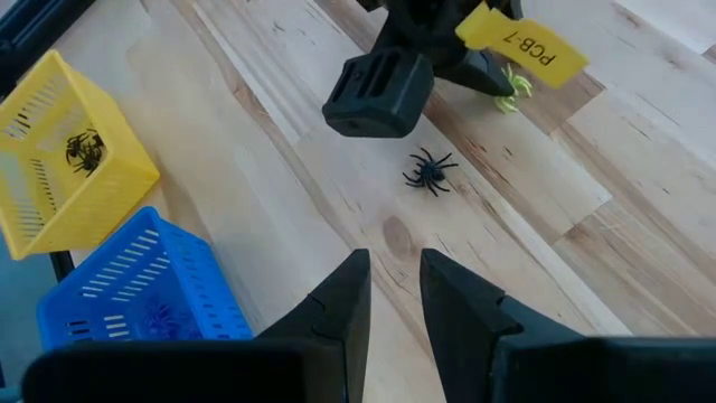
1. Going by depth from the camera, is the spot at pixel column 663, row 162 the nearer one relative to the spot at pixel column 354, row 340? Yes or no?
No
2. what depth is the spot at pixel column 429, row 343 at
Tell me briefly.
Close to 21.4cm.
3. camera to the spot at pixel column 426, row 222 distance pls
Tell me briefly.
Somewhere near 23.1cm.
